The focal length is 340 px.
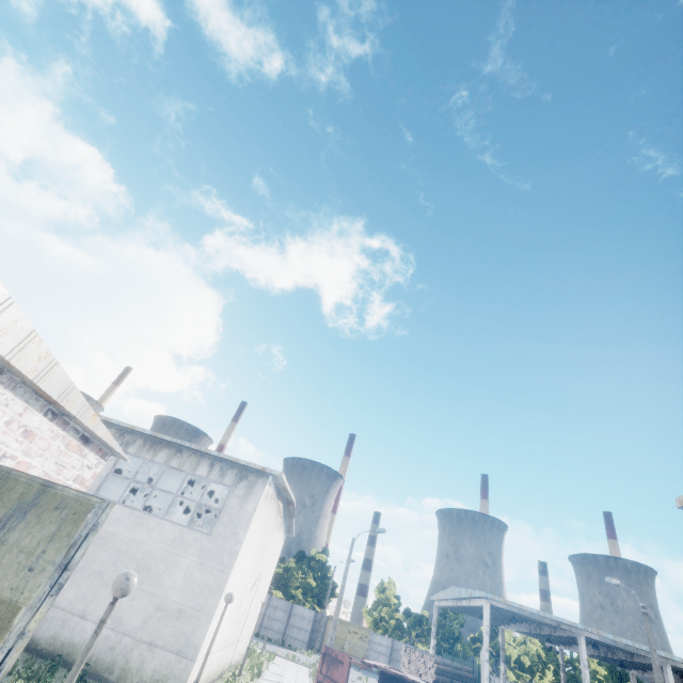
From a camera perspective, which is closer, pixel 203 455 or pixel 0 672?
pixel 0 672

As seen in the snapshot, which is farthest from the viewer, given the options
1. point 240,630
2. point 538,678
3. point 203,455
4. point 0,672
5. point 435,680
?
point 538,678

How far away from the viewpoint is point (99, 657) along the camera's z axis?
11.9m

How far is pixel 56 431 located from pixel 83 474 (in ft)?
4.20

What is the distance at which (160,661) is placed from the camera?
11930 mm

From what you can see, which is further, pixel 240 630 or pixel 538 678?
pixel 538 678

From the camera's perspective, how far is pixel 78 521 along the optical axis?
8.97 feet

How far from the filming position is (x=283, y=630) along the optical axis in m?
37.8

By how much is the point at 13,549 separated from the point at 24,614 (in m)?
0.50

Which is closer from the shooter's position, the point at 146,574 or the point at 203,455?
the point at 146,574

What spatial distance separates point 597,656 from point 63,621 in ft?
153

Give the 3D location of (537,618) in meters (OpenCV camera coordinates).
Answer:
(14.68, 20.75, 25.59)

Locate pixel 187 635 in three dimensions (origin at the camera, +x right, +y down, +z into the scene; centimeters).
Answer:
(-560, 1067, 1239)

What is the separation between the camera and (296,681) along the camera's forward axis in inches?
877

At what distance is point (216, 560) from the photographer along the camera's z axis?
1383 centimetres

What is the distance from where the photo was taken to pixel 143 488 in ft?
98.6

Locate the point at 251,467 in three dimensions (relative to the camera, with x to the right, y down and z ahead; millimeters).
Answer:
(-4250, 5960, 16094)

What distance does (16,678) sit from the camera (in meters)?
8.88

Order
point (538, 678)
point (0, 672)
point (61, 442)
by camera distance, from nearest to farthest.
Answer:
point (0, 672) < point (61, 442) < point (538, 678)

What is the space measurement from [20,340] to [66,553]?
2937mm

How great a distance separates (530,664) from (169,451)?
57293 mm

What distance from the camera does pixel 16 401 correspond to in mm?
4602

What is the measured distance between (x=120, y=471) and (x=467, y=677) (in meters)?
32.3
